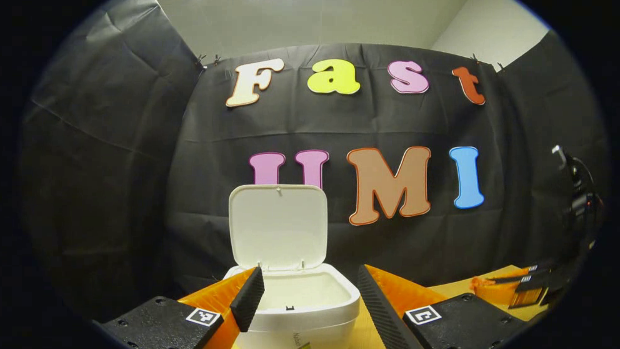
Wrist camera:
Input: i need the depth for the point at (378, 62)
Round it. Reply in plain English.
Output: Depth: 0.74 metres.
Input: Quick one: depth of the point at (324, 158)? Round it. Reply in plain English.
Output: It's 0.72 metres away.
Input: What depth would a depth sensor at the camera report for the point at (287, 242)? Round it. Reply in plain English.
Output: 0.36 metres.
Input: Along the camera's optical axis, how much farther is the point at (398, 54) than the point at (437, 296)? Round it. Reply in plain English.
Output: About 0.65 metres further away.
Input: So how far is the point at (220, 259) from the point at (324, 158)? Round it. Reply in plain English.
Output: That's roughly 0.64 metres.
